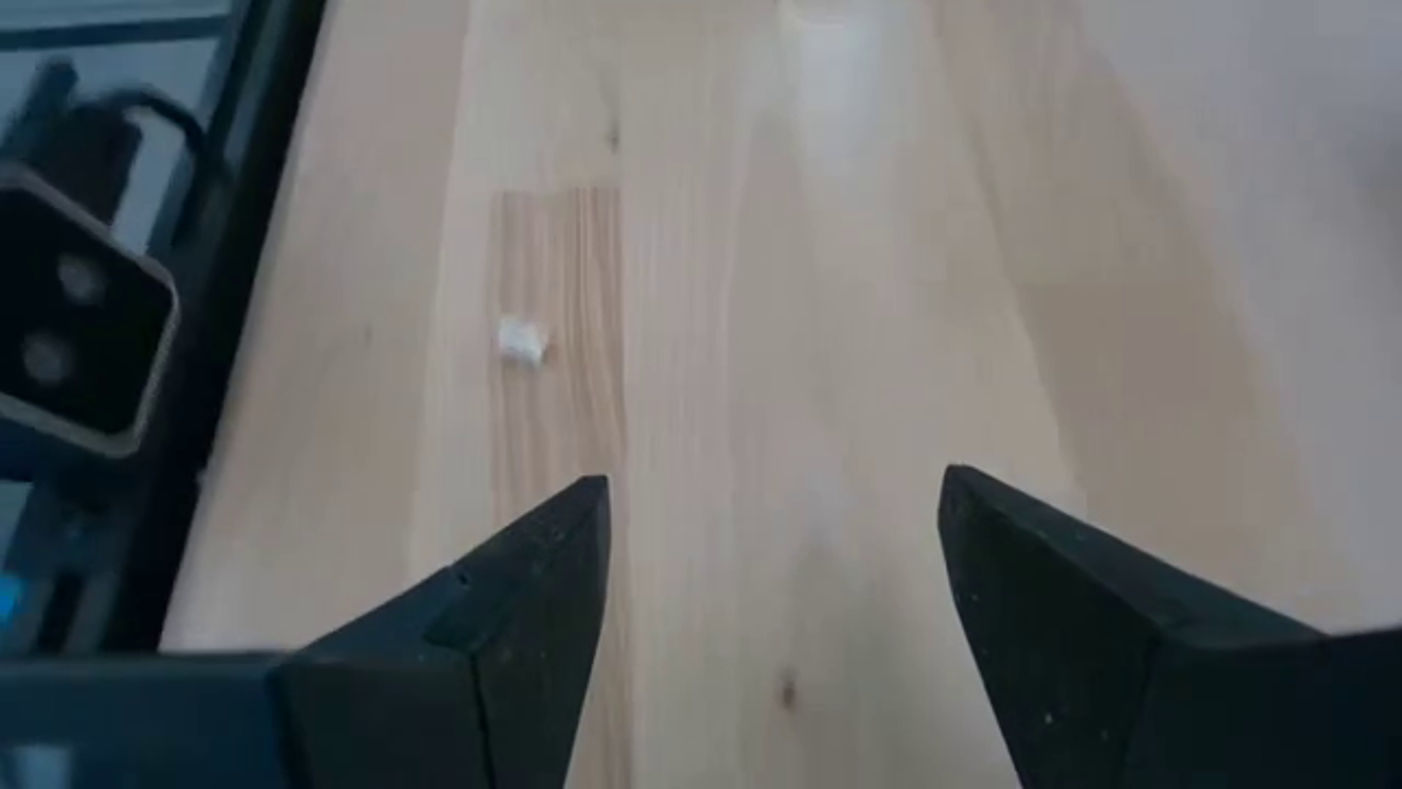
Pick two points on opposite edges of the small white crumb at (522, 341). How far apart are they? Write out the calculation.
Actual span ≈ 1.3 cm
Endpoints: (496, 334), (547, 349)
Span in pixels = √((547 − 496)² + (349 − 334)²) = 53 px
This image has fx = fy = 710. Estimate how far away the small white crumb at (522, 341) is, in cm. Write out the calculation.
Distance from the camera = focal length × actual span ÷ span in pixels = 710 × 1.3 ÷ 53 = 17.4 cm
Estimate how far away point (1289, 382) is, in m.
0.157
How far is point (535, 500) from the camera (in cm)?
15.2
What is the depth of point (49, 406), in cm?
12.8
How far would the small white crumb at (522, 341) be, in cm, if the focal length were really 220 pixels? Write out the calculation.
Distance from the camera = focal length × actual span ÷ span in pixels = 220 × 1.3 ÷ 53 = 5.4 cm
